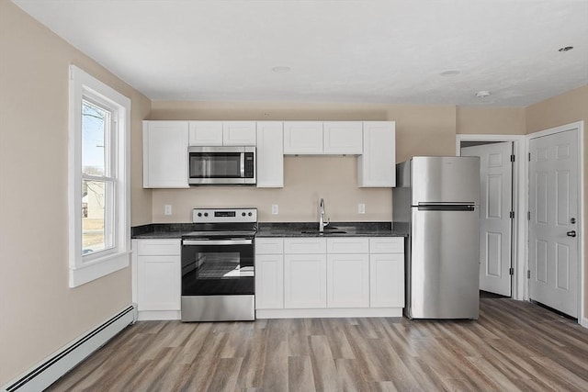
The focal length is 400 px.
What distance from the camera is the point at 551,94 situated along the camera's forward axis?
4305 mm

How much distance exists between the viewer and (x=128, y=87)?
3975 millimetres

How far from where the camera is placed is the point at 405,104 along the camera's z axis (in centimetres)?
473

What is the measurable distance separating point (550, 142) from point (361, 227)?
2.34 m

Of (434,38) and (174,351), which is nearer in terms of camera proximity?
(434,38)

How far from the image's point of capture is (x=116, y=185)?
149 inches

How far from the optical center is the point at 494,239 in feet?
17.0

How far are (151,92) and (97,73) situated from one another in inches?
36.7

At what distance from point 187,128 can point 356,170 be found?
199 cm

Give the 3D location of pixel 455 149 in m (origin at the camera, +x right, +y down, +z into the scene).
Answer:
(1.97, -0.57, 4.82)

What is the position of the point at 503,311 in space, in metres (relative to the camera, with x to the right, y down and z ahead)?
(2.34, 1.30, 4.43)

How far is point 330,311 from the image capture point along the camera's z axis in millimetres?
4180

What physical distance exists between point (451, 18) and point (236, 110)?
2.72 meters

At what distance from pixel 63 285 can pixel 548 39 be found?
3.87 metres

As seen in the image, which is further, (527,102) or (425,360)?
(527,102)

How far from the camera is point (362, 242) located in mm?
4156

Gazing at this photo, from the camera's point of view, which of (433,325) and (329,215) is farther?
(329,215)

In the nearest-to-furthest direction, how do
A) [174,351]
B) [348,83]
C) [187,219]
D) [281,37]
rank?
[281,37]
[174,351]
[348,83]
[187,219]

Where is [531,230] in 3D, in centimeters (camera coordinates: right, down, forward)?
(289, 42, 480)

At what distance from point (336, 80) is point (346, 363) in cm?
251

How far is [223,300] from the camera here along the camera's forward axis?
4016 mm

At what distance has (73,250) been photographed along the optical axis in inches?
114

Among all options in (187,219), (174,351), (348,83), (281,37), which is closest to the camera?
(281,37)
